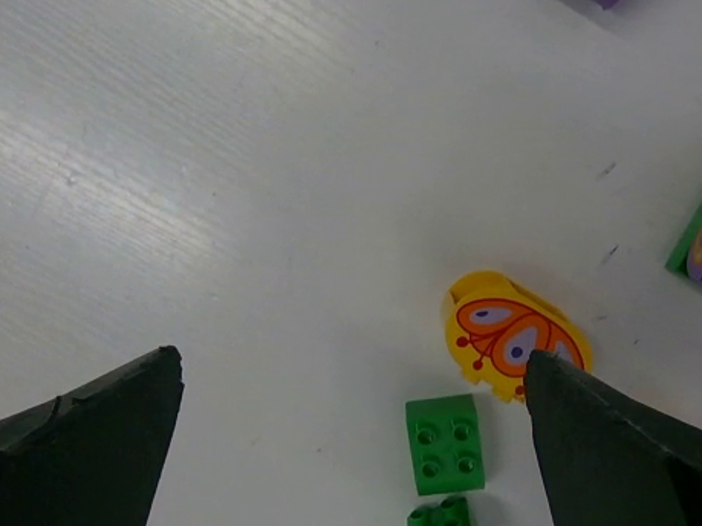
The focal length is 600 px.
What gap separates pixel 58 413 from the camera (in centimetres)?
10.1

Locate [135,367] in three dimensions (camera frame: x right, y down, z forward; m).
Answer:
(-0.046, 0.023, 0.129)

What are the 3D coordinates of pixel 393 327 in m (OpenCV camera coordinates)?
(0.020, 0.030, 0.275)

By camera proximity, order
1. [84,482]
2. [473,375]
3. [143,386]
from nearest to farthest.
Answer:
[84,482]
[143,386]
[473,375]

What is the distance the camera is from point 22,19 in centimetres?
26.2

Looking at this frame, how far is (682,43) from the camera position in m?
0.24

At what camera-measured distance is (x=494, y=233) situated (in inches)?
10.33

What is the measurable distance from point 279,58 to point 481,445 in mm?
189

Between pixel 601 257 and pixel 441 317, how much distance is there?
0.247ft

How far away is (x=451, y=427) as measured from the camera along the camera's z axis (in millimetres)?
260

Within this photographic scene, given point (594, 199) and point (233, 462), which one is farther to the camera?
point (233, 462)

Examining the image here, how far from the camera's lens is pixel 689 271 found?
23.5cm

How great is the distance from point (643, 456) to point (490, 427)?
208 millimetres

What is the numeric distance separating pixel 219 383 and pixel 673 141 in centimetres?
22.9

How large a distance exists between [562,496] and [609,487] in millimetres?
27

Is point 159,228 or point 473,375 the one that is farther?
point 159,228

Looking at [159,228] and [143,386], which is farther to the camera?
[159,228]

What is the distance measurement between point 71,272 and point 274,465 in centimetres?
13.3

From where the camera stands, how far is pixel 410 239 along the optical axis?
266mm

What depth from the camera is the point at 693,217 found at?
0.25 meters

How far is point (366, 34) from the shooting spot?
0.25 meters

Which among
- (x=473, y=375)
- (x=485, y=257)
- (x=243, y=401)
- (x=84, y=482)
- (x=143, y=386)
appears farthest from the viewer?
(x=243, y=401)

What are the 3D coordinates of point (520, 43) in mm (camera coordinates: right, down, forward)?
(70, -90, 247)
